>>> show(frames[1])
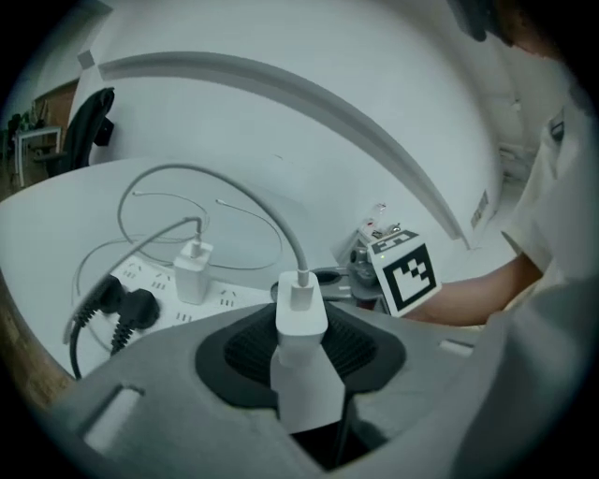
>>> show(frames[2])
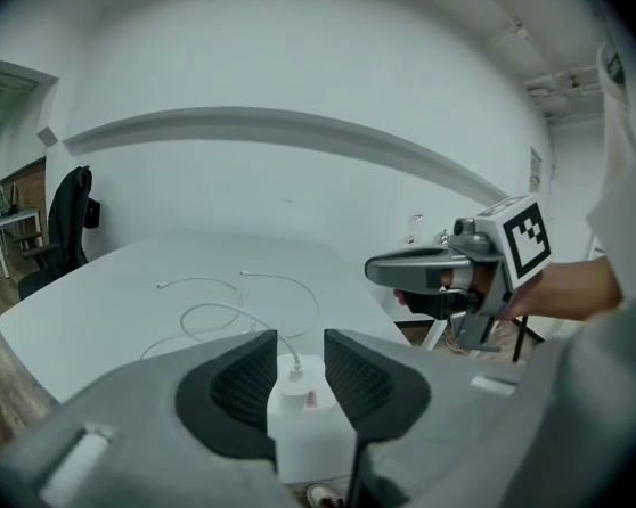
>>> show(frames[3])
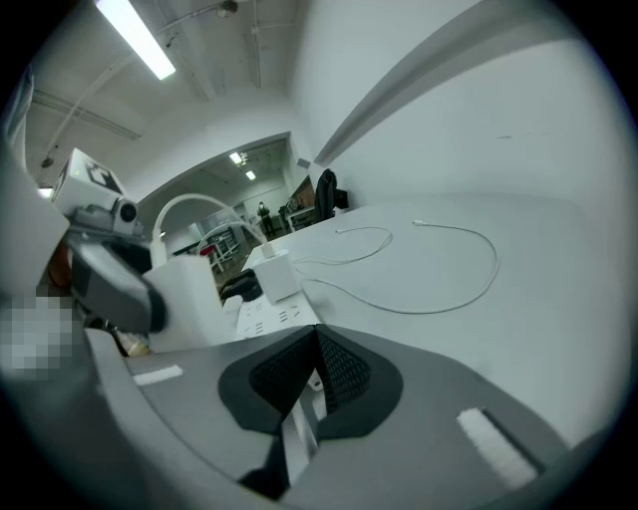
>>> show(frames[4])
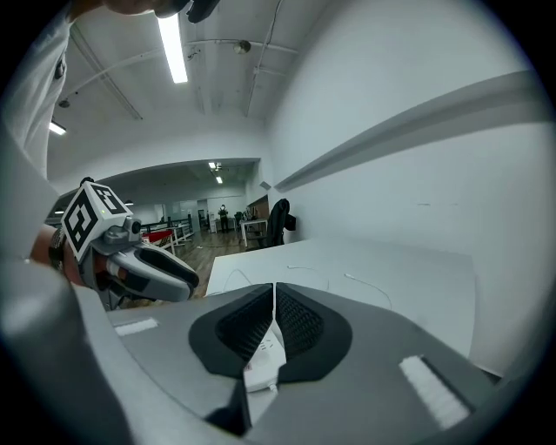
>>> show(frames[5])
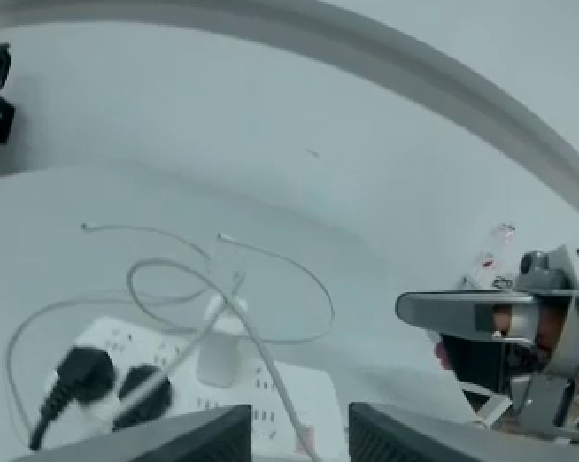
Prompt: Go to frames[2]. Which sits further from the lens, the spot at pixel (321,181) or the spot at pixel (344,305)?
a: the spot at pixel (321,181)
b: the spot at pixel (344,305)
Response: a: the spot at pixel (321,181)

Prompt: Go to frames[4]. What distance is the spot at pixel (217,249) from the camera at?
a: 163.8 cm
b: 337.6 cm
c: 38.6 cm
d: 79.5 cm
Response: b: 337.6 cm

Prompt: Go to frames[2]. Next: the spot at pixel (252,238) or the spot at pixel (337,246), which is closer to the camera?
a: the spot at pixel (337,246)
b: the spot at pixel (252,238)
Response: b: the spot at pixel (252,238)

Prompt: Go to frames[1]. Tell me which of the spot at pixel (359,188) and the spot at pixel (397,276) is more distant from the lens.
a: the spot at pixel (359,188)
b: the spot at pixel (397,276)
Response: a: the spot at pixel (359,188)

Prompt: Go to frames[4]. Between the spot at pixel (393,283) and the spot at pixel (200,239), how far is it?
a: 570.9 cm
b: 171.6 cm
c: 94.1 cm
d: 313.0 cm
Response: a: 570.9 cm

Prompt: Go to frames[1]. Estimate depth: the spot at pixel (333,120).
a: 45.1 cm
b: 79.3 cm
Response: b: 79.3 cm

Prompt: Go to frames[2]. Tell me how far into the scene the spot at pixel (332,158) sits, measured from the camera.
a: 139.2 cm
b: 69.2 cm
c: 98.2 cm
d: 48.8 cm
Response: c: 98.2 cm

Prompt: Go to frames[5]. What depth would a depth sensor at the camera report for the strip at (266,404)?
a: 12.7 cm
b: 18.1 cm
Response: b: 18.1 cm

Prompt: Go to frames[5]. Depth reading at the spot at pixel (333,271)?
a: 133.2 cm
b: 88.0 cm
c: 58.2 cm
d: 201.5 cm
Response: c: 58.2 cm

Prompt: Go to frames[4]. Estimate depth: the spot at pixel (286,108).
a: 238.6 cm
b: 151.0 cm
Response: b: 151.0 cm

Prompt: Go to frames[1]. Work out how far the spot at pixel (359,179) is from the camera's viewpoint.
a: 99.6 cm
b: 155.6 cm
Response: a: 99.6 cm

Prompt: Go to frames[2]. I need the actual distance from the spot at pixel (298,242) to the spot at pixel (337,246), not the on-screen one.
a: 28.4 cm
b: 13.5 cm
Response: a: 28.4 cm

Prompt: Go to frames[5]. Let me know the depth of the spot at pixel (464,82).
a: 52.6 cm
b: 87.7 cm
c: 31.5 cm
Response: b: 87.7 cm

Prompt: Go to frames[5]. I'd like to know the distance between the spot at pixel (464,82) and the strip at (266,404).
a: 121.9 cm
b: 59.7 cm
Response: a: 121.9 cm

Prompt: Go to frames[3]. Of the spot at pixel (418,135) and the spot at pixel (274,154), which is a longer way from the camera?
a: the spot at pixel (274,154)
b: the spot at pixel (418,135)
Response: a: the spot at pixel (274,154)

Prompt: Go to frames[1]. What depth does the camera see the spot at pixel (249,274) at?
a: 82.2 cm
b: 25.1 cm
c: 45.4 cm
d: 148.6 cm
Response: b: 25.1 cm

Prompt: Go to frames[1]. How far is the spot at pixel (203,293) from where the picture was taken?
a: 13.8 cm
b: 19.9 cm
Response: a: 13.8 cm

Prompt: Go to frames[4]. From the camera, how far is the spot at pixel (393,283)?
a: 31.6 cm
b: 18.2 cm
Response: a: 31.6 cm

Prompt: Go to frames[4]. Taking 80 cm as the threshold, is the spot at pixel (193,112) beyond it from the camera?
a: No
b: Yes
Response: b: Yes

